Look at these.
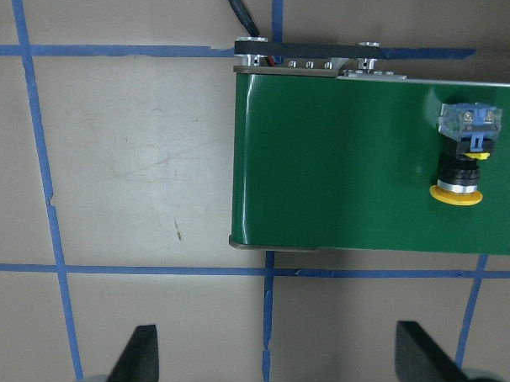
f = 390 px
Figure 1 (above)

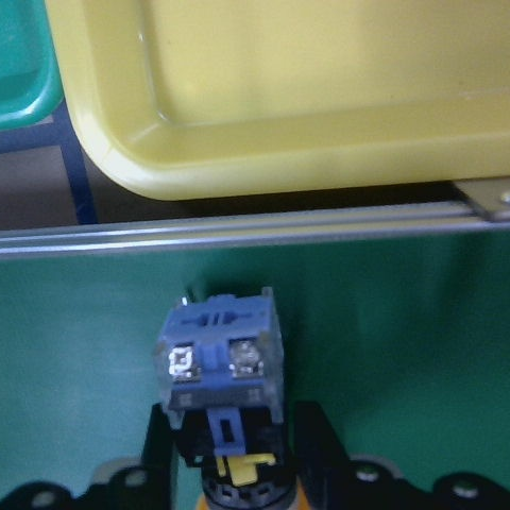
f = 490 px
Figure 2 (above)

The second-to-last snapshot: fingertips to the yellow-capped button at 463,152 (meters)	0.231
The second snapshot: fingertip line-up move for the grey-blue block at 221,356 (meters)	0.006 left, 0.037 up
